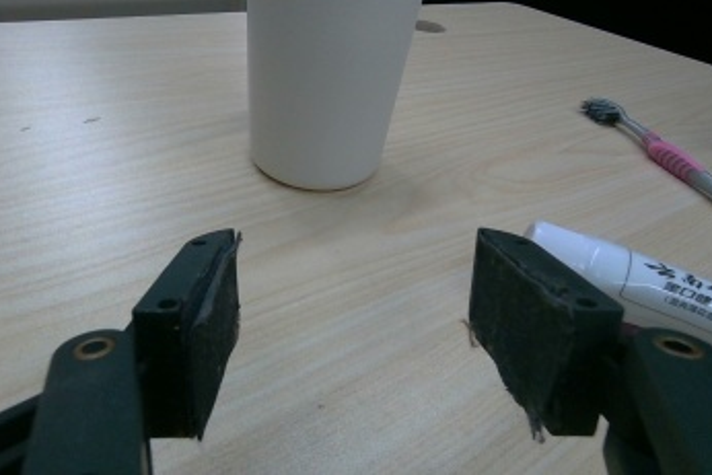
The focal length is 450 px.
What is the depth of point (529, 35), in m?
0.498
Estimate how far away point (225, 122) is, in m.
0.260
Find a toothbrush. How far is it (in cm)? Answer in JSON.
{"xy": [601, 110], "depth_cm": 32.1}
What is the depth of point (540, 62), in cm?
42.3
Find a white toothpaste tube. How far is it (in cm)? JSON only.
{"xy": [671, 299], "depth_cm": 14.0}
